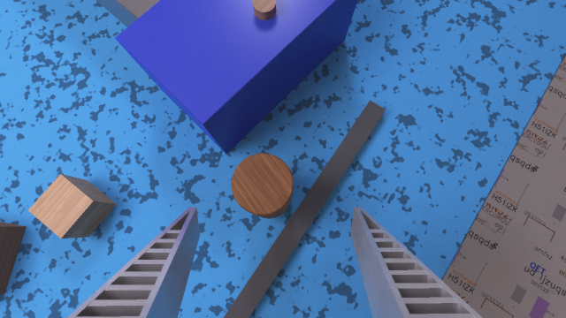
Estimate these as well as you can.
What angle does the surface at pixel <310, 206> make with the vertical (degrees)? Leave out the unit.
90

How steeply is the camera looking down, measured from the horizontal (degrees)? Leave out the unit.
78

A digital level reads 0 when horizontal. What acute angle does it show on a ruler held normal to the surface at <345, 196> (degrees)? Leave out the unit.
90

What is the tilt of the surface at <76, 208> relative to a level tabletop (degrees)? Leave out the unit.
0

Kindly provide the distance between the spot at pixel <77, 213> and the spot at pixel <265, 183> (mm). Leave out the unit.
141

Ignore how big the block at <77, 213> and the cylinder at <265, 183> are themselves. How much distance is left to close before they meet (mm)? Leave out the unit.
103

